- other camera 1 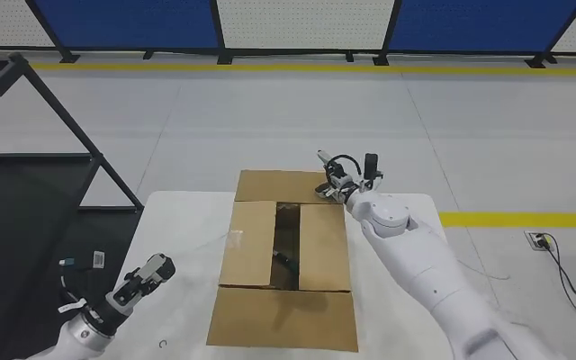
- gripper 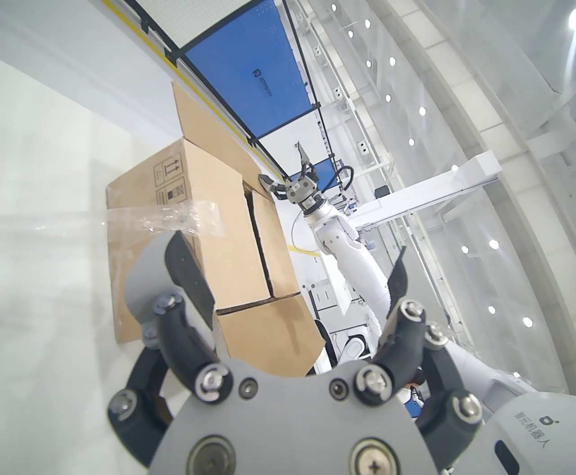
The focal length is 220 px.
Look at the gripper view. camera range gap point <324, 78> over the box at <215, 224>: 4.9 meters
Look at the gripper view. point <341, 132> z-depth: 5.7 meters
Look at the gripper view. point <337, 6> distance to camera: 5.6 meters
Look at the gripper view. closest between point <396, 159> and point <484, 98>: point <484, 98>
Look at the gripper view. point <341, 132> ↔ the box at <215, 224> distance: 6.3 meters
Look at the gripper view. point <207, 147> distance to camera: 0.3 meters
